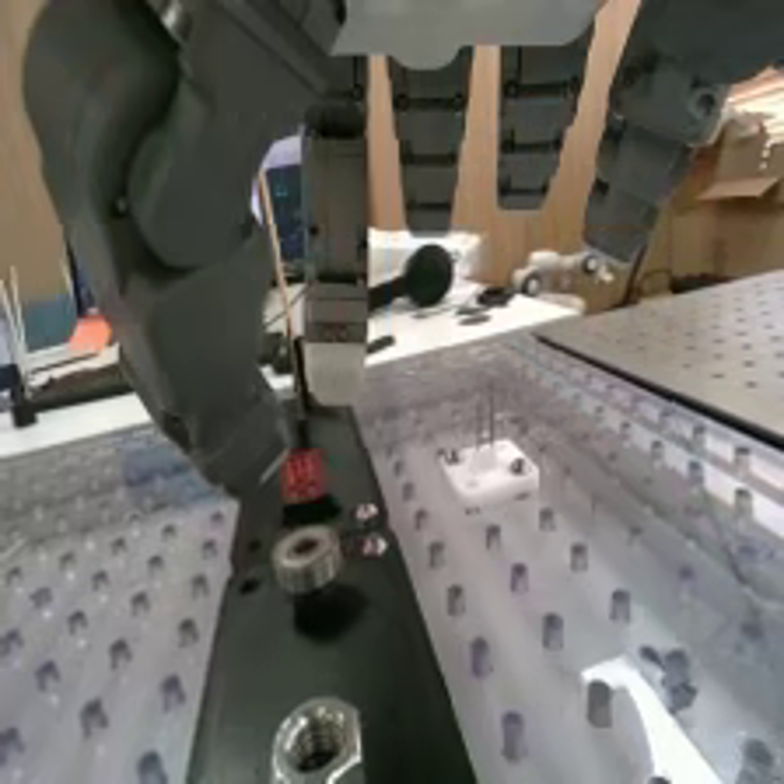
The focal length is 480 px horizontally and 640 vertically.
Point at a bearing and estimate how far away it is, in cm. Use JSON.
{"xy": [309, 568], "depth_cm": 15.7}
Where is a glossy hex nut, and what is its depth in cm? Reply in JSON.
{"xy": [320, 743], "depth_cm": 10.5}
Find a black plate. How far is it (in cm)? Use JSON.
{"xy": [393, 684], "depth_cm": 13.4}
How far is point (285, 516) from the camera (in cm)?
21.8
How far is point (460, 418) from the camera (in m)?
0.311
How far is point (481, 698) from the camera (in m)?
0.136
